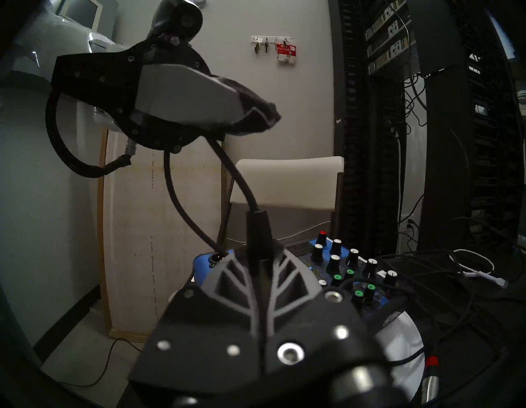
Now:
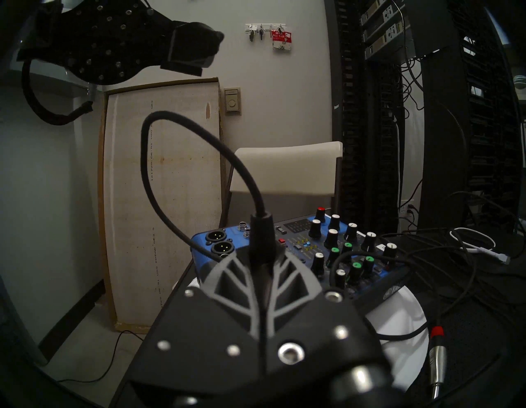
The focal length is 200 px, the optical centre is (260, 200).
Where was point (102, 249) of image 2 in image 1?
[100, 255]
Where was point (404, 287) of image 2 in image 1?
[404, 313]
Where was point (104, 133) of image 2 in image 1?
[106, 139]
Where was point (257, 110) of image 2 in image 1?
hidden
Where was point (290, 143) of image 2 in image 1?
[291, 155]
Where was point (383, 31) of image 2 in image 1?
[388, 47]
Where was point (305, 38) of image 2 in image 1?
[309, 52]
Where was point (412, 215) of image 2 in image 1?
[411, 230]
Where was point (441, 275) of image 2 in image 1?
[439, 300]
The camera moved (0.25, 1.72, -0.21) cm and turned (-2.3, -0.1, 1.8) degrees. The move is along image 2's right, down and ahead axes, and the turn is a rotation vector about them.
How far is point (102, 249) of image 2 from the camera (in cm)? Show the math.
Match in image 1: (100, 255)
Lens distortion: too large to triangulate
Depth by eye ≈ 90.7 cm
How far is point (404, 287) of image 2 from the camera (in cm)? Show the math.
Match in image 1: (404, 313)
Lens distortion: too large to triangulate
Depth by eye ≈ 19.6 cm
